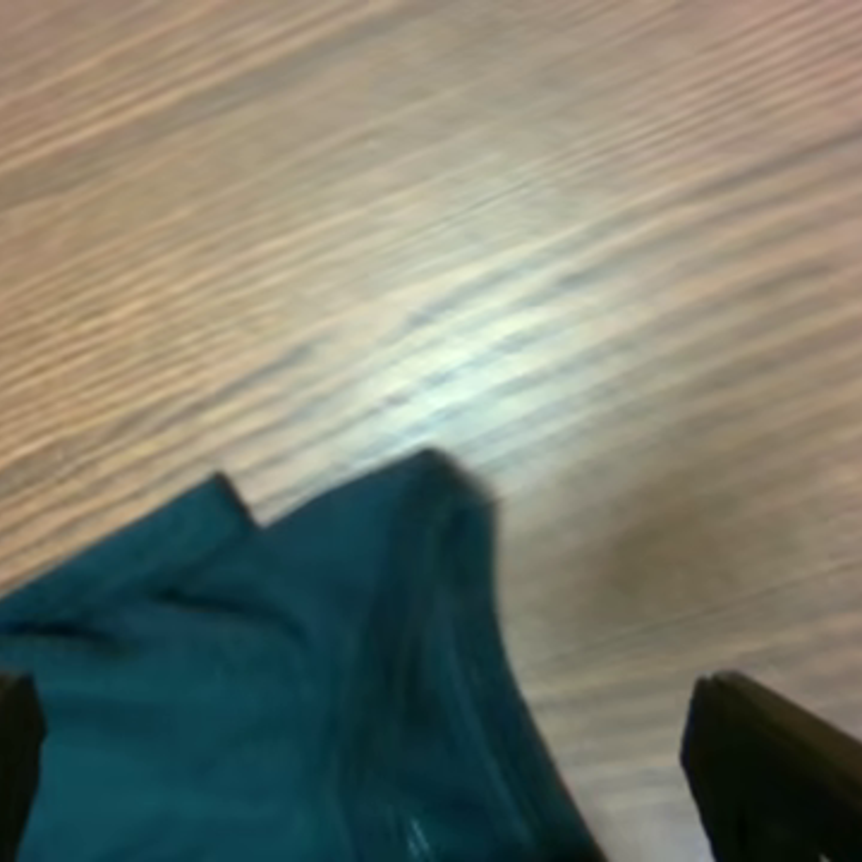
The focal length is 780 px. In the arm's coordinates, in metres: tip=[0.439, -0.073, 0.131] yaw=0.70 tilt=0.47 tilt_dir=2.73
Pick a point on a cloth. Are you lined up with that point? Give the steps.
Cloth: at (286, 714)
Where the gripper would land: (465, 543)
Error right in the picture ≈ -0.056 m
Error up in the picture ≈ -0.056 m
Picture right, in the arm's axes = (cos(yaw), sin(yaw)) = (cos(0.70), sin(0.70)) = (0.765, 0.644)
Picture up, in the arm's axes = (-sin(yaw), cos(yaw)) = (-0.644, 0.765)
Move = error right * picture right + error up * picture up = -0.056 * (0.765, 0.644) + (-0.056) * (-0.644, 0.765) = (-0.007, -0.079) m
Target = tip + move = (0.439, -0.073) + (-0.007, -0.079) = (0.432, -0.152) m
Distance to move = sqrt((-0.007)^2 + (-0.079)^2) = 0.079 m
Lined up (within 0.02 m)? 0.079 >= 0.02, so no
